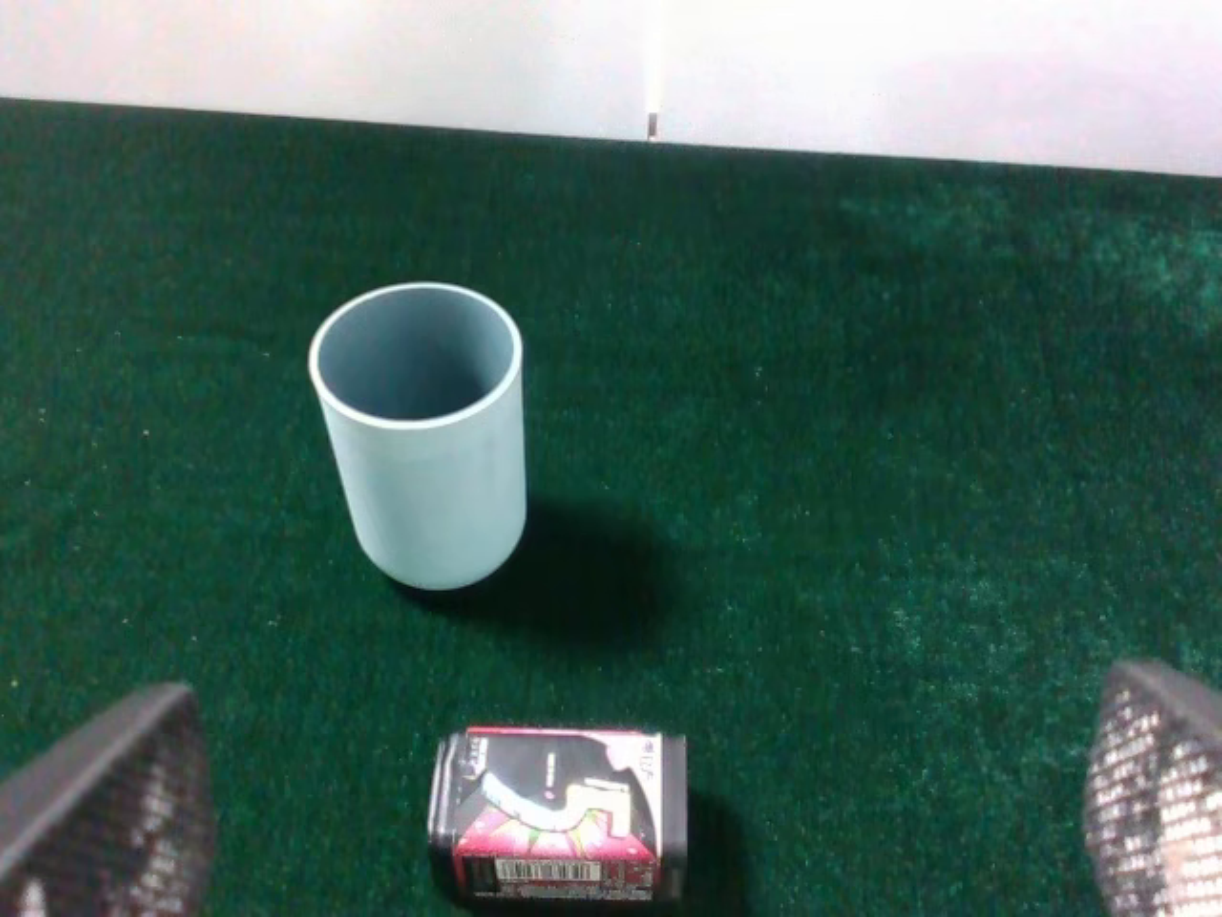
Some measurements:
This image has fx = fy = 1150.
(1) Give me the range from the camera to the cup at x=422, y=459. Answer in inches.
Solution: 15.0 in from the camera.
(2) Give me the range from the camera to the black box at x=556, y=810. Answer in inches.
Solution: 13.7 in from the camera.
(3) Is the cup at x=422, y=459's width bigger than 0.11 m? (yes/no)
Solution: no
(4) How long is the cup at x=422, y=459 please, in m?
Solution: Estimated 0.114 m.
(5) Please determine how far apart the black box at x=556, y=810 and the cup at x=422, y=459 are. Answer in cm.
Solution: Roughly 12.0 cm.
